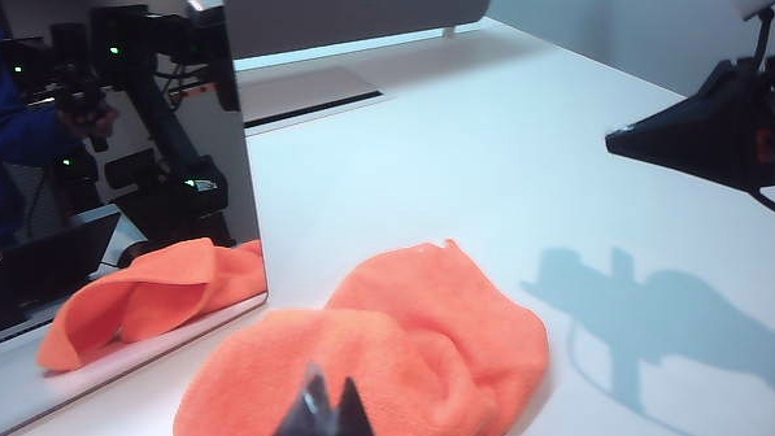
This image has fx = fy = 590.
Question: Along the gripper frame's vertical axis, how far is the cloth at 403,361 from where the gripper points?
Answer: The gripper should go 0.181 m down.

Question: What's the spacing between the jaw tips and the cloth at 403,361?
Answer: The cloth at 403,361 is 0.253 m away.

